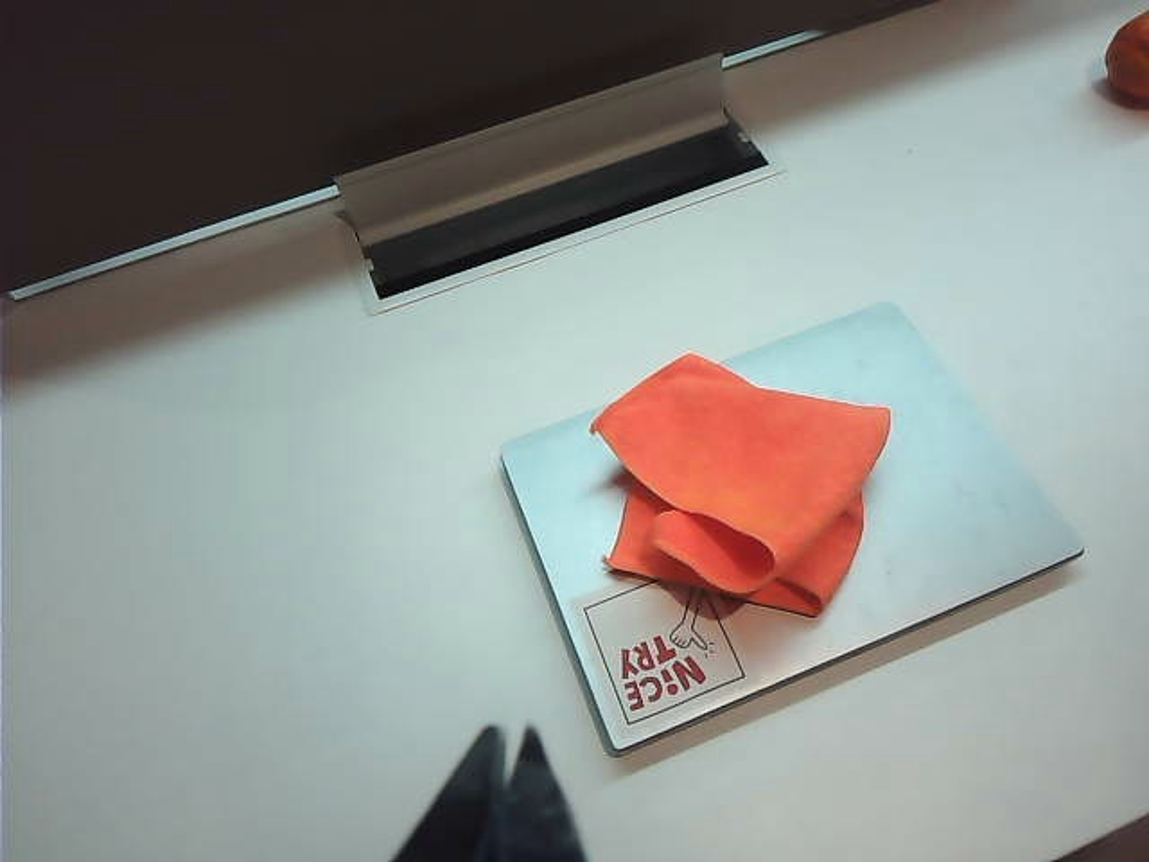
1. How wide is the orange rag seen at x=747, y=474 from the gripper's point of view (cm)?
approx. 17 cm
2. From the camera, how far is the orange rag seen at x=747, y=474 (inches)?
approx. 21 in
